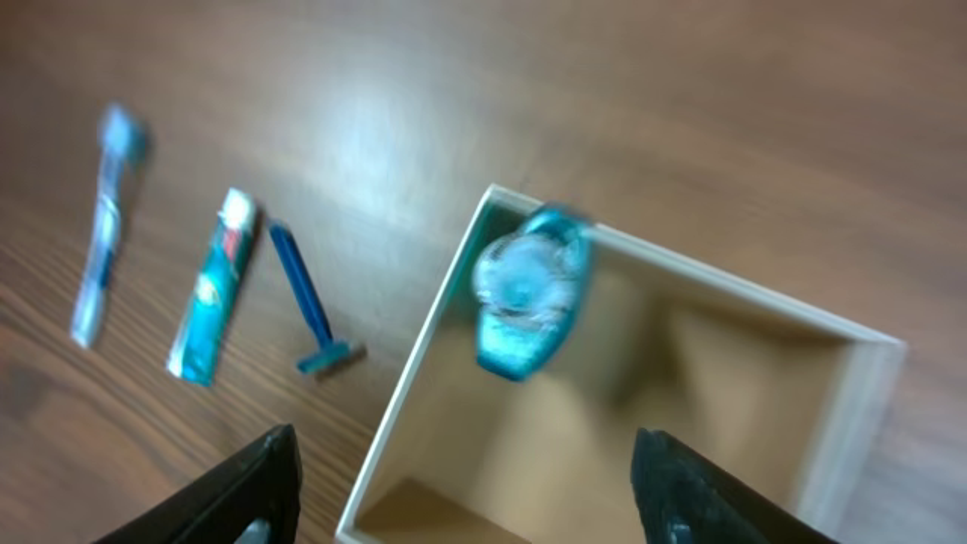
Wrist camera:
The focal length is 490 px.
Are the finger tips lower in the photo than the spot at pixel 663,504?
No.
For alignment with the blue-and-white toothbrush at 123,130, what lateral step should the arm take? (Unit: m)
It's 0.293 m left.
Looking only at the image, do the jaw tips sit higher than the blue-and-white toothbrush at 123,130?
No.
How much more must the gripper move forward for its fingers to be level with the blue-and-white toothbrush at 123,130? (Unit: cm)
33.3 cm.
